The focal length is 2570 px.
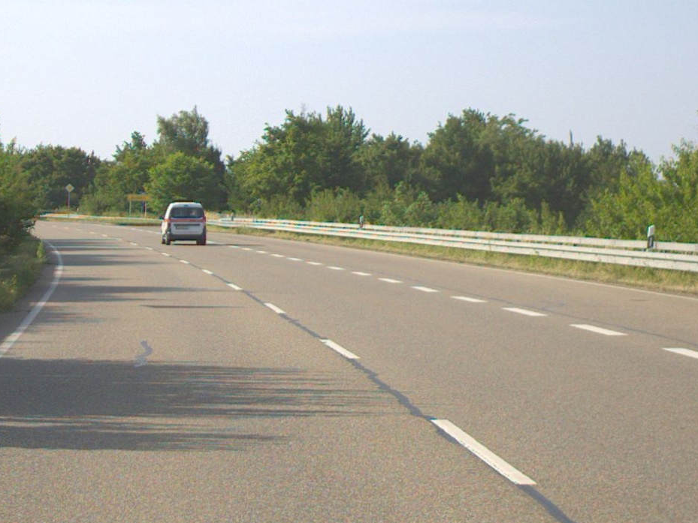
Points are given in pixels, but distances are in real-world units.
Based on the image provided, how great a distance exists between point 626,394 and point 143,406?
13.5ft

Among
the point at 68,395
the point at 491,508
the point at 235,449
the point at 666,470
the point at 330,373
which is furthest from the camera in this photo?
the point at 330,373

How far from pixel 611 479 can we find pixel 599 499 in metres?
0.99

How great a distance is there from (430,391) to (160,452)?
5.50m

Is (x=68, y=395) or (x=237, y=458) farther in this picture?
(x=68, y=395)

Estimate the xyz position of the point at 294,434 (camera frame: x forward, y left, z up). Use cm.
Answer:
(1713, 36, -115)

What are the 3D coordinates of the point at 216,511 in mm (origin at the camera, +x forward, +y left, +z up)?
(12880, 661, -1245)

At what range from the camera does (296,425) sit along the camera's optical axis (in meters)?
18.0

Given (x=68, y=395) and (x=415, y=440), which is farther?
(x=68, y=395)

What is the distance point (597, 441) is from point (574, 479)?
2.40 metres

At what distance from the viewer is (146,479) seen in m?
14.5

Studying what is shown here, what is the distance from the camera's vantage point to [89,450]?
16.2 metres

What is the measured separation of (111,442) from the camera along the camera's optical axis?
16.6 m

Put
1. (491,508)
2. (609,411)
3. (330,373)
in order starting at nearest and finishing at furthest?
(491,508) → (609,411) → (330,373)

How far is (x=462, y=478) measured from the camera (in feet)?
47.6

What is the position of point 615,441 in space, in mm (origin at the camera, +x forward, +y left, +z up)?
(16924, -1741, -1171)

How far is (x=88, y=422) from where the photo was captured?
18205 mm

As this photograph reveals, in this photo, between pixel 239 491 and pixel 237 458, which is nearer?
pixel 239 491

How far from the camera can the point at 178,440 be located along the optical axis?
664 inches

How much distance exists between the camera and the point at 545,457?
1581 centimetres

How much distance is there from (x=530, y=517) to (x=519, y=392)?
848 centimetres

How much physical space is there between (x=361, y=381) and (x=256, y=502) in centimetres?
908

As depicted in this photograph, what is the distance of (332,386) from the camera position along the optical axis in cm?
2187
